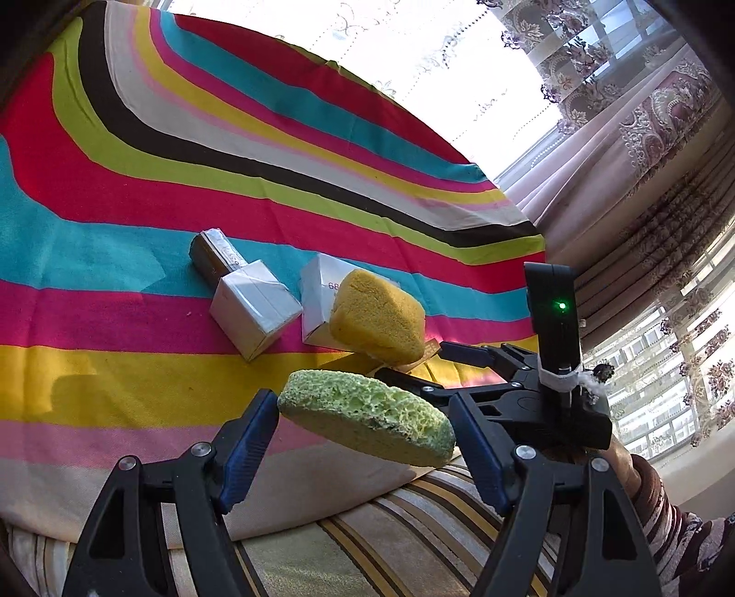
the yellow sponge at (376, 322) camera depth ... 16.9 cm
the flat green sponge at (368, 418) camera depth ... 9.1 cm
estimated 3D distance, the narrow wrapped carton at (213, 253) to the smaller silver box at (252, 308) ... 5.4 cm
